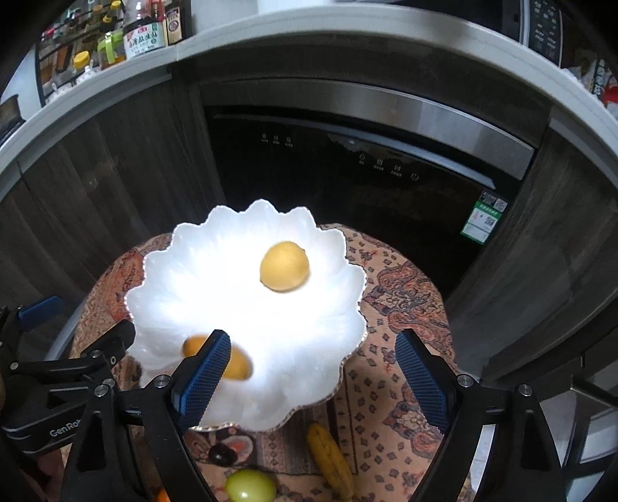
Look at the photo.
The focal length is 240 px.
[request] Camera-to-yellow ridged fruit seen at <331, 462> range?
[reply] 163 millimetres.
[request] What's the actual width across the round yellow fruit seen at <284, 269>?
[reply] 58 millimetres.
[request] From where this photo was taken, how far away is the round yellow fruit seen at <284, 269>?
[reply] 268 millimetres.
